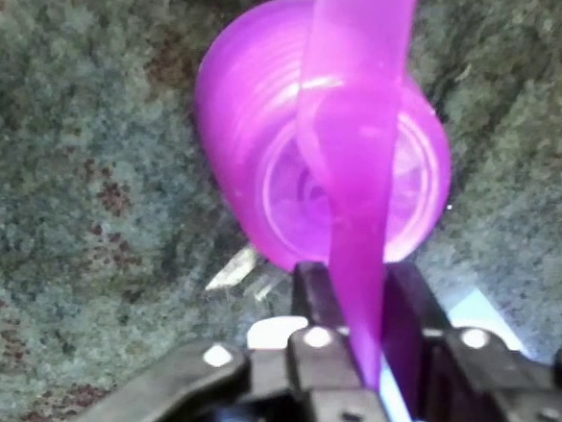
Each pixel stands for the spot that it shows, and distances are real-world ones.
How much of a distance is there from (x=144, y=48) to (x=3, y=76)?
0.165ft

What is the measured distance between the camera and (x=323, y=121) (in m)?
0.155

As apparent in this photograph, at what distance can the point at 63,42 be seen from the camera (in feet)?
0.784

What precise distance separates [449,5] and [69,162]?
0.146 metres

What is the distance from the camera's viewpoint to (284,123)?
0.172 meters

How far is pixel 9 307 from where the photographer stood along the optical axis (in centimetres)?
27.5

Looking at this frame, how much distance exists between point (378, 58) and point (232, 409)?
0.076 m

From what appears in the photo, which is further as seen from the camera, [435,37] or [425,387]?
[435,37]

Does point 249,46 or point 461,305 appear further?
point 461,305

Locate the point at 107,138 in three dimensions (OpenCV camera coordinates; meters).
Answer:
(-0.064, -0.026, 0.254)

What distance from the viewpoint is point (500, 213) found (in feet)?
0.942

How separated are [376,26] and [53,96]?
141 millimetres

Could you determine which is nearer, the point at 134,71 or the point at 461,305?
the point at 134,71

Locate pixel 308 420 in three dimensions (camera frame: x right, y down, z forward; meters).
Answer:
(0.004, 0.029, 0.097)

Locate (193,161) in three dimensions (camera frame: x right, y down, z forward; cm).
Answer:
(-3.3, -1.9, 26.2)

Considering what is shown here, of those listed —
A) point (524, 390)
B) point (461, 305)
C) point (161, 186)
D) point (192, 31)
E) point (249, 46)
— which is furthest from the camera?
point (461, 305)

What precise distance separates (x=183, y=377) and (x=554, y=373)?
0.065 metres

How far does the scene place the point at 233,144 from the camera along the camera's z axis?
0.183 meters

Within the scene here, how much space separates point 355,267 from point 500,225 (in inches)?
5.79

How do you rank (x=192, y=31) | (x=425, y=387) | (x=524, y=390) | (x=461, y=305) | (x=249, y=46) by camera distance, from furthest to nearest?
1. (x=461, y=305)
2. (x=192, y=31)
3. (x=249, y=46)
4. (x=425, y=387)
5. (x=524, y=390)

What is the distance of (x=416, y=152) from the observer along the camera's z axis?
7.03 inches

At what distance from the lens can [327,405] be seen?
0.100 metres

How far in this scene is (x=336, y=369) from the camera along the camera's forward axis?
4.67 inches
